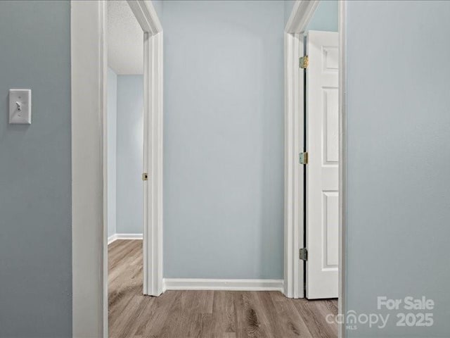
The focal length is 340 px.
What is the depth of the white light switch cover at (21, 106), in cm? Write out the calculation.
Edges: (19, 88), (19, 124)
Actual size: about 12.3 cm
Size in the image = 124 - 88 = 36 px
Depth = focal length * actual size / size in the image = 340 * 12.3 / 36 = 116.2 cm
